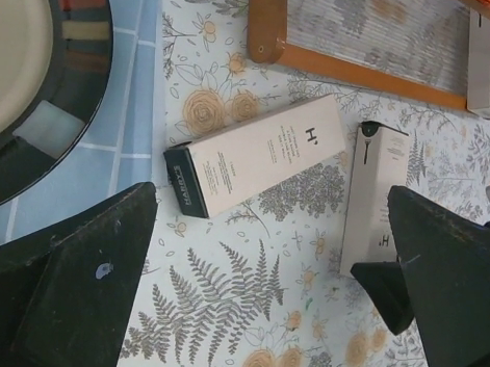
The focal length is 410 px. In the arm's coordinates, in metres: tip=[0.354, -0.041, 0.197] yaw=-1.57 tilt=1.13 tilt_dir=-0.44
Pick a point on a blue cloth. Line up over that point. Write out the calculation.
Blue cloth: at (110, 158)
Going straight down, the gripper lands at: (106, 185)
Offset right in the picture ≈ 0.001 m
Offset up in the picture ≈ 0.018 m
Picture right, in the arm's axes = (cos(yaw), sin(yaw)) = (cos(-1.57), sin(-1.57)) = (0.001, -1.000)
Picture up, in the arm's axes = (-sin(yaw), cos(yaw)) = (1.000, 0.001)
Move = offset right · picture right + offset up · picture up = 0.001 · (0.001, -1.000) + 0.018 · (1.000, 0.001) = (0.018, -0.001) m
Target = tip + move = (0.354, -0.041) + (0.018, -0.001) = (0.372, -0.042) m
Length of the move = √(0.018² + (-0.001)²) = 0.018 m
Lined up before moving (within 0.02 m)? 0.018 < 0.02, so yes
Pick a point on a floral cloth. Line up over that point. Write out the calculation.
Floral cloth: at (247, 307)
Going straight down, the gripper lands at: (106, 185)
Offset right in the picture ≈ 0.130 m
Offset up in the picture ≈ -0.109 m
Picture right, in the arm's axes = (cos(yaw), sin(yaw)) = (cos(-1.57), sin(-1.57)) = (0.001, -1.000)
Picture up, in the arm's axes = (-sin(yaw), cos(yaw)) = (1.000, 0.001)
Move = offset right · picture right + offset up · picture up = 0.130 · (0.001, -1.000) + (-0.109) · (1.000, 0.001) = (-0.109, -0.130) m
Target = tip + move = (0.354, -0.041) + (-0.109, -0.130) = (0.245, -0.171) m
Length of the move = √((-0.109)² + (-0.130)²) = 0.170 m
Lined up before moving (within 0.02 m)? 0.170 ≥ 0.02, so no
